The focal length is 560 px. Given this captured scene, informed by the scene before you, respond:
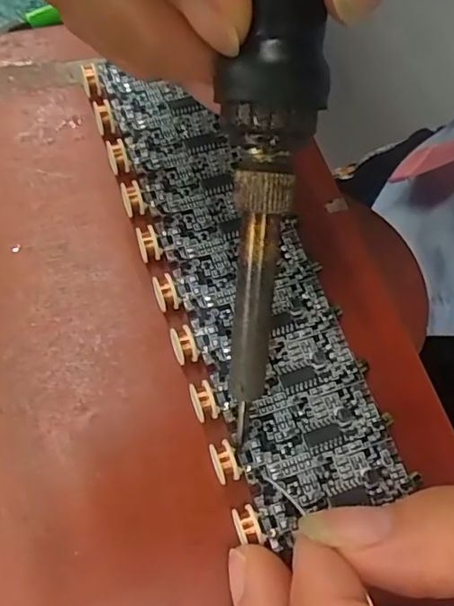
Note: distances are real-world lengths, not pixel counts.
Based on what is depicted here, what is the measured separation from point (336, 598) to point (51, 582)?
0.066m

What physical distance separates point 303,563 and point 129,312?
0.079m

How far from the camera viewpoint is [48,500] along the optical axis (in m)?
0.132

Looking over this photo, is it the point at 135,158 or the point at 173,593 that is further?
the point at 135,158

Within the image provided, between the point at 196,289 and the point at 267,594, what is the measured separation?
7.7 cm

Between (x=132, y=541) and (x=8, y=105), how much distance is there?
13.8 cm

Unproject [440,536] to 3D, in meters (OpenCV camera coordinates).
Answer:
(0.040, 0.043, 0.103)

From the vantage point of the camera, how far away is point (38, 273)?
0.520 ft

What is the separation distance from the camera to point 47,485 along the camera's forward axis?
13.3 cm

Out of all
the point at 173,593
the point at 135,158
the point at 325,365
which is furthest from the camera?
the point at 135,158

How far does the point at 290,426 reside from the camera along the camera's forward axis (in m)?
0.139

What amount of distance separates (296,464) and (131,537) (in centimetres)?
4.2

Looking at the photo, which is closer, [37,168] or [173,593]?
[173,593]

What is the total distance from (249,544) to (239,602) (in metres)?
0.013

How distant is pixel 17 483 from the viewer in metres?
0.133

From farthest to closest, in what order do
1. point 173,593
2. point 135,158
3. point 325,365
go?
point 135,158 → point 325,365 → point 173,593

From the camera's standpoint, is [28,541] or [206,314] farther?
[206,314]

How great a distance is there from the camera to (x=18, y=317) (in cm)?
15.2

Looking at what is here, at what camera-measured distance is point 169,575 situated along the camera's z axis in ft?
0.419

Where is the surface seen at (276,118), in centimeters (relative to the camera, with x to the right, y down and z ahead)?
(0.9, -3.5, 10.8)

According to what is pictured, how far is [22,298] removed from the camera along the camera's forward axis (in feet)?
0.508

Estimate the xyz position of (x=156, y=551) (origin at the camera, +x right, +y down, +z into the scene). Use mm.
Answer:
(-16, 58, 130)

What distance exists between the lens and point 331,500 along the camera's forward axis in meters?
0.131
